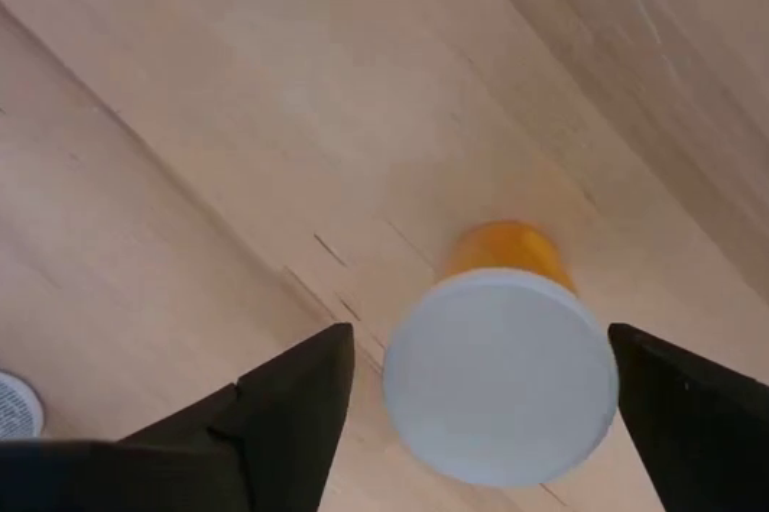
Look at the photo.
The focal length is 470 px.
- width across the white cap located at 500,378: 4cm
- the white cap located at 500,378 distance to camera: 9cm
